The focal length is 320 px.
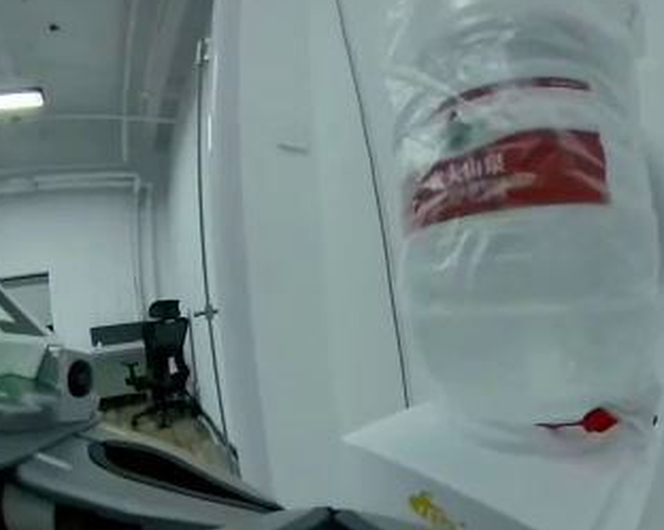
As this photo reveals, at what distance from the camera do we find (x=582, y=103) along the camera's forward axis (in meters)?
0.202

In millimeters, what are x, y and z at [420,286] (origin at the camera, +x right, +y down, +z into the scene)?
(81, 18, 292)

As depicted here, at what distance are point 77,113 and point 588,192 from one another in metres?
3.930

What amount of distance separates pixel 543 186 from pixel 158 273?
4230 millimetres

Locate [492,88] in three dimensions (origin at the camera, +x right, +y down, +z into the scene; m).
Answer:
(0.115, -0.136, 0.225)

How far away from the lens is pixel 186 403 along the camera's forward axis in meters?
2.817

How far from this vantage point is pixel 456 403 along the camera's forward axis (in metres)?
0.285

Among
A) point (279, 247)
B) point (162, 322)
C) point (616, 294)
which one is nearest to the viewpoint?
point (616, 294)

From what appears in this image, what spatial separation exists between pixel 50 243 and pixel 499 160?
450.6 cm

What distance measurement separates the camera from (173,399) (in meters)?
2.826

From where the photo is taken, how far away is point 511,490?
0.579 ft

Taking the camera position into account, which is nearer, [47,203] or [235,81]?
[235,81]

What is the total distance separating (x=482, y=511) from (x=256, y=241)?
70.7 centimetres

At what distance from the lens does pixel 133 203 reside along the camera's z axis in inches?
147.91

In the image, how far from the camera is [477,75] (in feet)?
0.759

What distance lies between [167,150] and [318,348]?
379.5 cm

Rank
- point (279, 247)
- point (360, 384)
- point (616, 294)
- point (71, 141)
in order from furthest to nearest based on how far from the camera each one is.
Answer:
1. point (71, 141)
2. point (279, 247)
3. point (360, 384)
4. point (616, 294)

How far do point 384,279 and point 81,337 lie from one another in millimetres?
3987

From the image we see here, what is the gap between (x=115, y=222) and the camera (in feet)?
11.848

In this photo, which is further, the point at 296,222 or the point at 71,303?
the point at 71,303

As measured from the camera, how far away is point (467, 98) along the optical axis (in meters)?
0.238

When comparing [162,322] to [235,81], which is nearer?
[235,81]

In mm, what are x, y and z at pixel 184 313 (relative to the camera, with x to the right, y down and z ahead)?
(-1437, 422, 2947)
